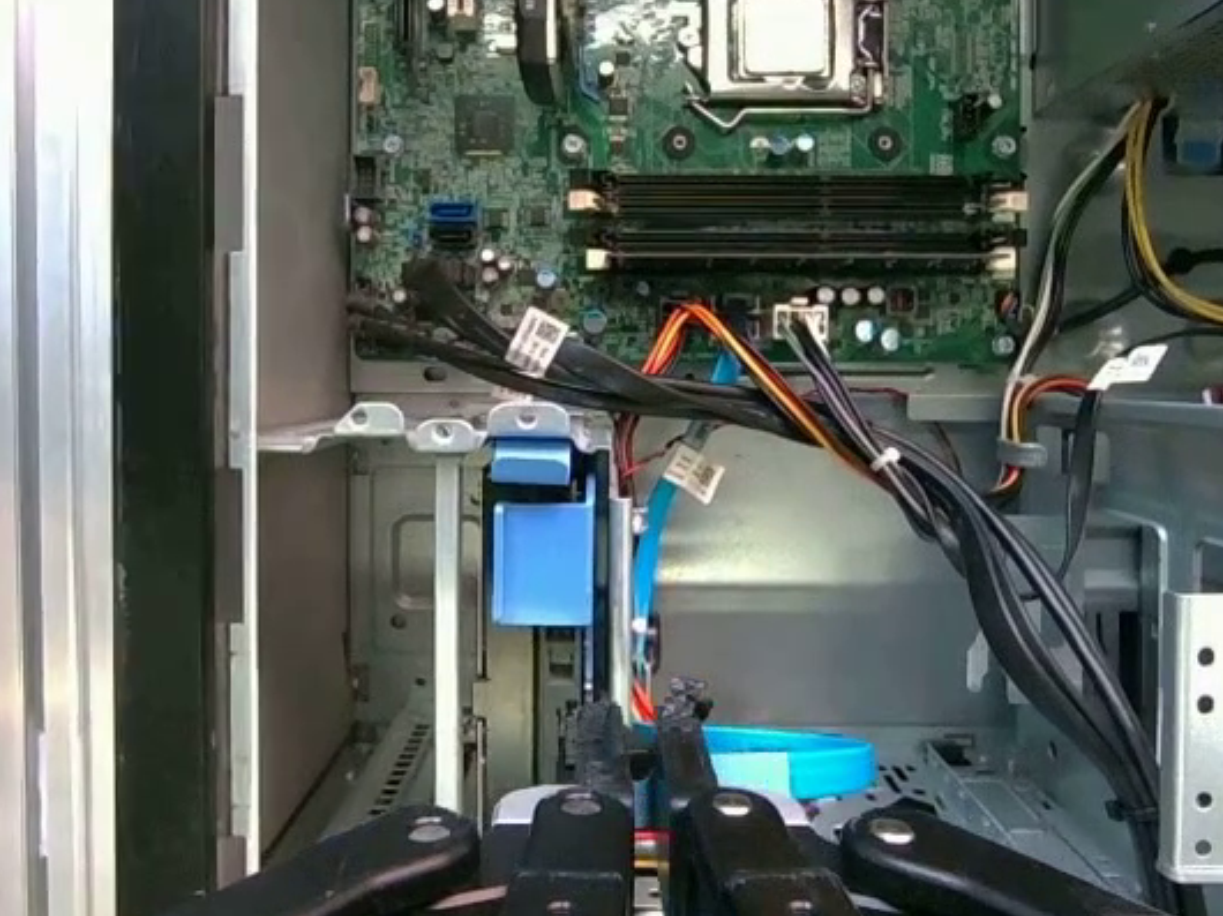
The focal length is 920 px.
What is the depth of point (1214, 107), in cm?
32.6
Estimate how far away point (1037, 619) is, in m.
0.259
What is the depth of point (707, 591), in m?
0.354
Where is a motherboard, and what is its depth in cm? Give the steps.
Location: (679, 61)
Edges: (356, 92), (1018, 92)
Apparent size = 1018 - 356 = 662 px
Actual size ≈ 24.3 cm
Depth = focal length · actual size / apparent size = 920 · 24.3 / 662 = 33.8 cm
